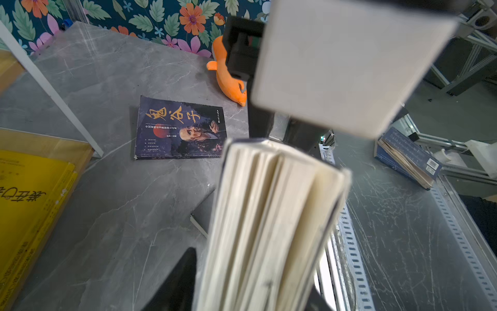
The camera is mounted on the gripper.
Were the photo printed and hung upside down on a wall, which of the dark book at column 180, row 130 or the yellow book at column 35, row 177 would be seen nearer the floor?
The dark book.
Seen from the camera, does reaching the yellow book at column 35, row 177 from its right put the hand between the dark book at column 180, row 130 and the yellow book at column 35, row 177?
Yes.
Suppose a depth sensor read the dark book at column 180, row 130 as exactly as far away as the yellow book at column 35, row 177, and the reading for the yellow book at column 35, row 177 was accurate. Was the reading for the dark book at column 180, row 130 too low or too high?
Too low.
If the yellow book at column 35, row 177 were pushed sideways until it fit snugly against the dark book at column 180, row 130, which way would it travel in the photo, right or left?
Right.
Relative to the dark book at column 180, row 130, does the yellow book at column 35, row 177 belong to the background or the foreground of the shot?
The foreground.
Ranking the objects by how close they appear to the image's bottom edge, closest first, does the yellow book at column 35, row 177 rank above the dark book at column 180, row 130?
Yes.
